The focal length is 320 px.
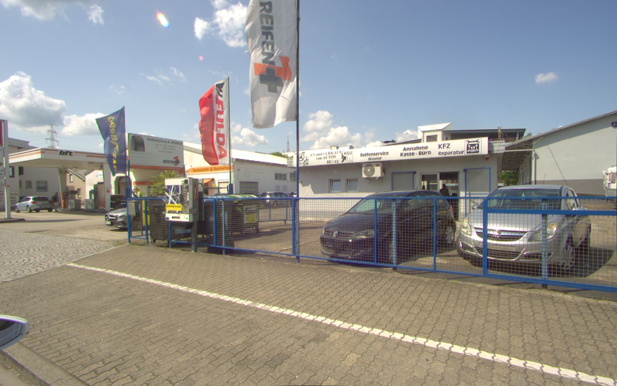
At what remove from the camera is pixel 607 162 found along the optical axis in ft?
82.8

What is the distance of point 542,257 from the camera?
4.18 metres

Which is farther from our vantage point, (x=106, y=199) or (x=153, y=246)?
(x=106, y=199)

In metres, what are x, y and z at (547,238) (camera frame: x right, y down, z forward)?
(3.79, 0.61, 5.02)

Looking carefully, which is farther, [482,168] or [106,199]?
[106,199]

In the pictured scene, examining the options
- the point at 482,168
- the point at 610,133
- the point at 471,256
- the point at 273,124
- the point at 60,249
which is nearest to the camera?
the point at 471,256

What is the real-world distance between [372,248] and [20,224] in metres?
19.7

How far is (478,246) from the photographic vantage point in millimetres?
5452

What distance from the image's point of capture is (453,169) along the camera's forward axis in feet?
43.8

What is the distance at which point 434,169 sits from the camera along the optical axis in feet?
45.1

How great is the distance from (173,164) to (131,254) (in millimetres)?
3971

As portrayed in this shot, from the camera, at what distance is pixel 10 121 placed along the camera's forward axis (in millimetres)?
20110

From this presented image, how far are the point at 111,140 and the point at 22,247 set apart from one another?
9320mm

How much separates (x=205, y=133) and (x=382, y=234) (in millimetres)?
9133

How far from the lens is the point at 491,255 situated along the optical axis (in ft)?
15.5

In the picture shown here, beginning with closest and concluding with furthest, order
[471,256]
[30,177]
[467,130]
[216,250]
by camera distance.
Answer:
[471,256], [216,250], [30,177], [467,130]

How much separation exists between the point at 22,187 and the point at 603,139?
69.7 metres

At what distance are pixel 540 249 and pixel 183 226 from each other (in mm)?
7260

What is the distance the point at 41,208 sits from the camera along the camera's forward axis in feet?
96.8

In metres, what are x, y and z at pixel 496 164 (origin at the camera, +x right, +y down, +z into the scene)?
(7.44, -1.32, 12.54)

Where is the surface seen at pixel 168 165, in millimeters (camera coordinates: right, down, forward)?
(-4696, -1079, 10588)

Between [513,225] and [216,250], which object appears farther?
[216,250]

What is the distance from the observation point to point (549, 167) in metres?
27.2
